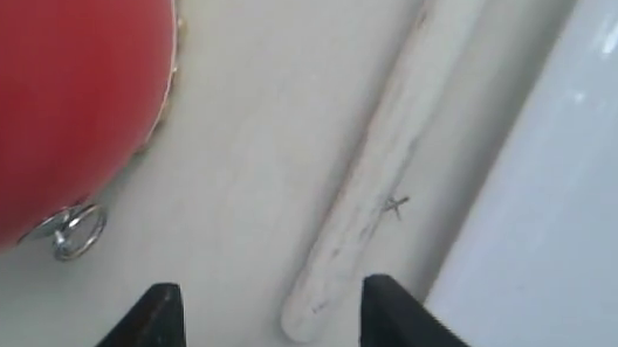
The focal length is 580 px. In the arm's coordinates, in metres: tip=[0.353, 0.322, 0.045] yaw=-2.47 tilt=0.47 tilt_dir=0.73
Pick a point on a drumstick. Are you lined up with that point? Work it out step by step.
Drumstick: at (380, 164)
Going straight down, the gripper lands at: (354, 217)
Offset right in the picture ≈ 0.006 m
Offset up in the picture ≈ 0.017 m
Picture right, in the arm's axes = (cos(yaw), sin(yaw)) = (cos(-2.47), sin(-2.47)) = (-0.783, -0.622)
Picture up, in the arm's axes = (-sin(yaw), cos(yaw)) = (0.622, -0.783)
Move = offset right * picture right + offset up * picture up = 0.006 * (-0.783, -0.622) + 0.017 * (0.622, -0.783) = (0.006, -0.017) m
Target = tip + move = (0.353, 0.322) + (0.006, -0.017) = (0.359, 0.305) m
Distance to move = sqrt(0.006^2 + (-0.017)^2) = 0.018 m
Lined up (within 0.02 m)? 0.018 < 0.02, so yes
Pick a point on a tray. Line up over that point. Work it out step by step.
Tray: at (574, 257)
Going straight down, the gripper lands at: (354, 217)
Offset right in the picture ≈ 0.057 m
Offset up in the picture ≈ 0.002 m
Picture right, in the arm's axes = (cos(yaw), sin(yaw)) = (cos(-2.47), sin(-2.47)) = (-0.783, -0.622)
Picture up, in the arm's axes = (-sin(yaw), cos(yaw)) = (0.622, -0.783)
Move = offset right * picture right + offset up * picture up = 0.057 * (-0.783, -0.622) + 0.002 * (0.622, -0.783) = (-0.043, -0.037) m
Target = tip + move = (0.353, 0.322) + (-0.043, -0.037) = (0.310, 0.285) m
Distance to move = sqrt((-0.043)^2 + (-0.037)^2) = 0.057 m
Lined up before moving (within 0.02 m)? 0.057 >= 0.02, so no
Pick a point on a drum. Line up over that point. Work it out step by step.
Drum: at (7, 81)
Going straight down, the gripper lands at: (354, 217)
Offset right in the picture ≈ -0.050 m
Offset up in the picture ≈ 0.048 m
Picture right, in the arm's axes = (cos(yaw), sin(yaw)) = (cos(-2.47), sin(-2.47)) = (-0.783, -0.622)
Picture up, in the arm's axes = (-sin(yaw), cos(yaw)) = (0.622, -0.783)
Move = offset right * picture right + offset up * picture up = -0.050 * (-0.783, -0.622) + 0.048 * (0.622, -0.783) = (0.069, -0.006) m
Target = tip + move = (0.353, 0.322) + (0.069, -0.006) = (0.422, 0.316) m
Distance to move = sqrt(0.069^2 + (-0.006)^2) = 0.069 m
Lined up before moving (within 0.02 m)? 0.069 >= 0.02, so no
